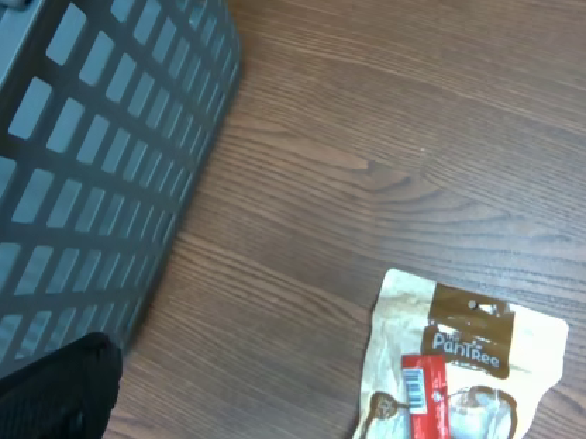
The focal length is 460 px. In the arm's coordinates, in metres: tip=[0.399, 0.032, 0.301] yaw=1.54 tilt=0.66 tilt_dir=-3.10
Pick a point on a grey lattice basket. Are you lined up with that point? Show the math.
Grey lattice basket: at (52, 176)
Spot straight below the gripper: (370, 310)
Gap right in the image ≈ -0.149 m
Gap up in the image ≈ 0.066 m
Image right, in the arm's axes = (cos(yaw), sin(yaw)) = (cos(1.54), sin(1.54)) = (0.031, 1.000)
Image up, in the arm's axes = (-sin(yaw), cos(yaw)) = (-1.000, 0.031)
Move = gap right * image right + gap up * image up = -0.149 * (0.031, 1.000) + 0.066 * (-1.000, 0.031) = (-0.071, -0.147) m
New position = tip + move = (0.399, 0.032) + (-0.071, -0.147) = (0.328, -0.115) m
Length of the move = sqrt((-0.071)^2 + (-0.147)^2) = 0.163 m
Lined up (within 0.02 m)? 0.163 >= 0.02, so no
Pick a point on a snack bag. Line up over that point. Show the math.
Snack bag: at (466, 351)
Spot straight below the gripper: (370, 310)
Gap right in the image ≈ 0.076 m
Gap up in the image ≈ -0.030 m
Image right, in the arm's axes = (cos(yaw), sin(yaw)) = (cos(1.54), sin(1.54)) = (0.031, 1.000)
Image up, in the arm's axes = (-sin(yaw), cos(yaw)) = (-1.000, 0.031)
Move = gap right * image right + gap up * image up = 0.076 * (0.031, 1.000) + (-0.030) * (-1.000, 0.031) = (0.032, 0.075) m
New position = tip + move = (0.399, 0.032) + (0.032, 0.075) = (0.431, 0.107) m
Length of the move = sqrt(0.032^2 + 0.075^2) = 0.082 m
Already lined up (within 0.02 m)? 0.082 >= 0.02, so no
